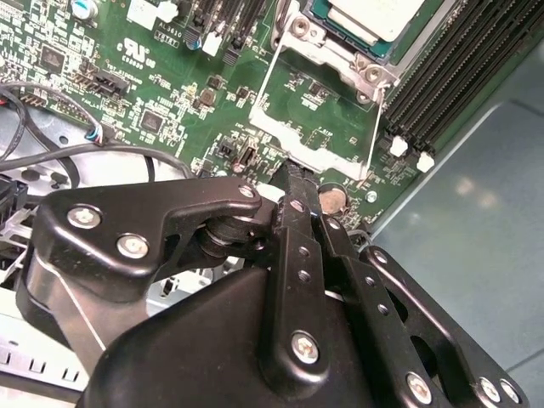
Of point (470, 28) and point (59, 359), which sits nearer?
point (470, 28)

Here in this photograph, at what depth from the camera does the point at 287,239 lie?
0.309ft

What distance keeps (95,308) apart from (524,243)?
0.162 meters

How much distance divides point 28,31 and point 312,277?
0.634ft

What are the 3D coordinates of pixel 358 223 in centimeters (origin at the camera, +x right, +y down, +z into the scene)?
(6.3, 1.5, 24.1)

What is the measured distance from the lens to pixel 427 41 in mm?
174

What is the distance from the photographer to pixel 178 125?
20.0cm

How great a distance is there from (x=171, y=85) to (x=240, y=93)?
0.039m

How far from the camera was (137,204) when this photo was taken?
81 millimetres

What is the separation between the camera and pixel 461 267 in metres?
0.164

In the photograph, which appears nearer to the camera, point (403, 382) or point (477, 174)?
point (403, 382)

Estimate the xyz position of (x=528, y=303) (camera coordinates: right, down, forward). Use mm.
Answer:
(101, 39, 130)

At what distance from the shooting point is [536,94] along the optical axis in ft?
0.545

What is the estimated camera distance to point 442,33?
172mm

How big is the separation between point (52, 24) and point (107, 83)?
3.6cm

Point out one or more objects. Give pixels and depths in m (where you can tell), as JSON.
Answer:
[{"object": "cpu cover", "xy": [333, 53], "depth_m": 0.171}, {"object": "thin wire locking lever", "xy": [265, 78]}]

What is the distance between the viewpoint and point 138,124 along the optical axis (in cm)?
20.0

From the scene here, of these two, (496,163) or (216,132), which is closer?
(496,163)
